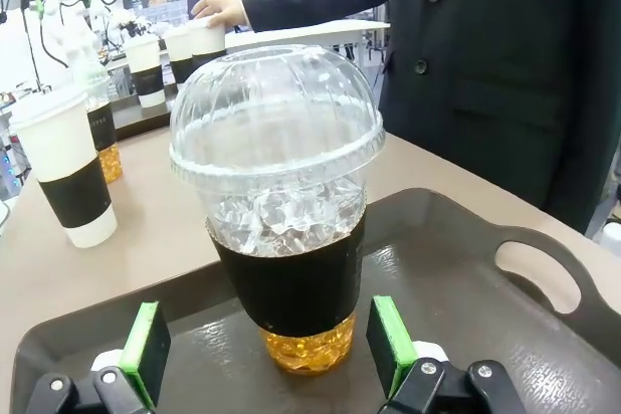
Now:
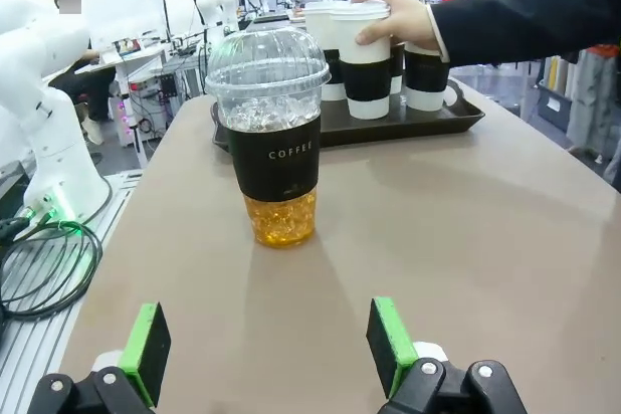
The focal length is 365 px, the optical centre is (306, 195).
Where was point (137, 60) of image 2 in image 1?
[14, 112]
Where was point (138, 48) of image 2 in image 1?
[13, 101]
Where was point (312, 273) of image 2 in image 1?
[118, 191]
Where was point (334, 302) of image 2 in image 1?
[126, 199]
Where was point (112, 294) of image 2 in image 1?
[15, 230]
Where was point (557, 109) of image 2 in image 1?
hidden
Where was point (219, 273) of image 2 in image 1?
hidden
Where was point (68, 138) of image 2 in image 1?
out of view
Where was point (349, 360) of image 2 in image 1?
[129, 217]
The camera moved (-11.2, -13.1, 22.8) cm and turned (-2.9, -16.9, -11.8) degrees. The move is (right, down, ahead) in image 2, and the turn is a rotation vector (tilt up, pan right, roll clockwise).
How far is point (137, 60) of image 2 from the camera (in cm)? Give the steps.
Match in image 1: (14, 112)
Lens distortion: too large to triangulate
Depth by eye ≈ 195.0 cm
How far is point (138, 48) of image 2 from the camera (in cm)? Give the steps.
Match in image 1: (13, 101)
Lens distortion: too large to triangulate
Depth by eye ≈ 195.1 cm
